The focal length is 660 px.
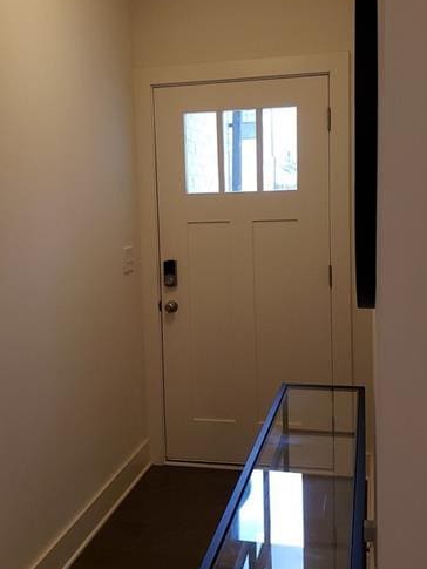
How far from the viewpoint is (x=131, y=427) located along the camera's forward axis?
3.49 m

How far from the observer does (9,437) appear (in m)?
2.30

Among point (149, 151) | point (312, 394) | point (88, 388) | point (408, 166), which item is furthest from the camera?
point (149, 151)

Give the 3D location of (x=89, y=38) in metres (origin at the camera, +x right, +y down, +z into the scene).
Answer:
(-0.55, -1.10, 2.92)

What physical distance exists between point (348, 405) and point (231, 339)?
1.41m

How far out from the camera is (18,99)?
7.57 ft

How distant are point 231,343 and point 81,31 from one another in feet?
5.73

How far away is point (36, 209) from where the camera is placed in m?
2.45

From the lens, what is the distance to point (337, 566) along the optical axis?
138 cm

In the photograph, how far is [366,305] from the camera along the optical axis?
1264 mm

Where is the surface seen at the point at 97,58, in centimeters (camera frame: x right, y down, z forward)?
(-53, -105, 301)

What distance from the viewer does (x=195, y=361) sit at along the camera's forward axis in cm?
366

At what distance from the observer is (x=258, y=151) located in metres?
3.43

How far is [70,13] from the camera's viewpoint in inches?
107

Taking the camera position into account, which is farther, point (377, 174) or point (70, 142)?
point (70, 142)

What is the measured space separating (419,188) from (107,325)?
8.26ft

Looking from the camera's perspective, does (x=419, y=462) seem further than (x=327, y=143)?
No

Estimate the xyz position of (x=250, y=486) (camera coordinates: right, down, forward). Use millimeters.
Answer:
(93, 508, 1712)

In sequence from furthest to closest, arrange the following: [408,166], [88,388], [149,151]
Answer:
[149,151], [88,388], [408,166]

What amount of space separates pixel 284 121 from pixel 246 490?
2.20 m

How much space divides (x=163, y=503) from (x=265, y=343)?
0.95 m

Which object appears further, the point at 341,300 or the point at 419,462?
the point at 341,300

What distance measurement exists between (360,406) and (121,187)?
5.67 ft
